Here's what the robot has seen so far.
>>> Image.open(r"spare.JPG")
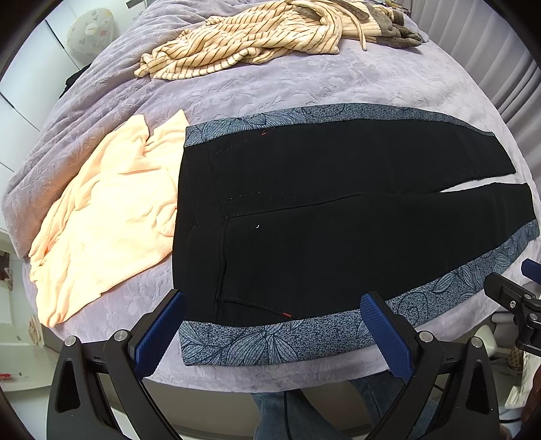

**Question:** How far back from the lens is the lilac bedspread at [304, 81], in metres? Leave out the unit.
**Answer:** 0.307

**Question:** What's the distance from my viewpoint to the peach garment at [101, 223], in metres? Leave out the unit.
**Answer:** 0.267

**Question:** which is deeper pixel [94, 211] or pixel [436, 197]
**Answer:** pixel [94, 211]

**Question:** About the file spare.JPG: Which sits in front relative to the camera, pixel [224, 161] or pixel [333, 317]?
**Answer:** pixel [333, 317]

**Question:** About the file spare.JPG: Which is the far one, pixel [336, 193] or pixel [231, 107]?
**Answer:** pixel [231, 107]

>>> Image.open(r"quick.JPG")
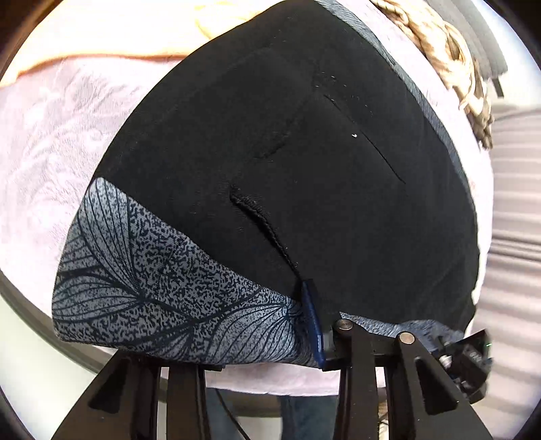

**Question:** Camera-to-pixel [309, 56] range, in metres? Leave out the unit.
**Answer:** 0.120

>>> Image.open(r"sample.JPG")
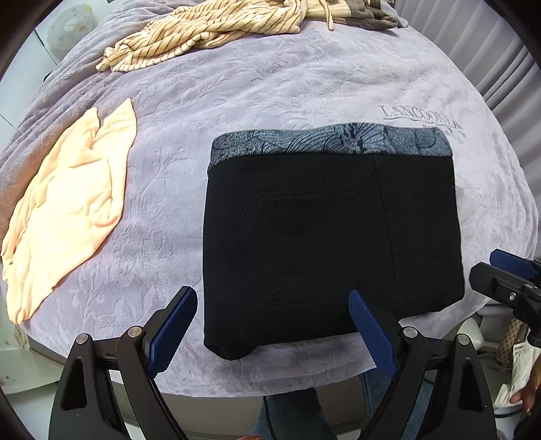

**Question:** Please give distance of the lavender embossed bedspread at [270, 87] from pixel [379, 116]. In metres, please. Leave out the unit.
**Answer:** 0.190

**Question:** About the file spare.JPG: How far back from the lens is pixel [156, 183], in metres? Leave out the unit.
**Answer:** 0.275

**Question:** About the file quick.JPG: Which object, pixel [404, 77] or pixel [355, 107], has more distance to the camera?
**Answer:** pixel [404, 77]

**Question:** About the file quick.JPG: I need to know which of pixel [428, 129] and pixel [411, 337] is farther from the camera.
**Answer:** pixel [428, 129]

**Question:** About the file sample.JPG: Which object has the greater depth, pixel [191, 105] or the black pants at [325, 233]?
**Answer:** pixel [191, 105]

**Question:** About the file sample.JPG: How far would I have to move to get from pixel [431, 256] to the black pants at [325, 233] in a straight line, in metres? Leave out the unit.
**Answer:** 0.117

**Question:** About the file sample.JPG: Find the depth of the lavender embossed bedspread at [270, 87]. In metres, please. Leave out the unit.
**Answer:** 0.290

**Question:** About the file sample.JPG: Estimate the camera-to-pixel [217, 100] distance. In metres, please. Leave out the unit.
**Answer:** 0.288

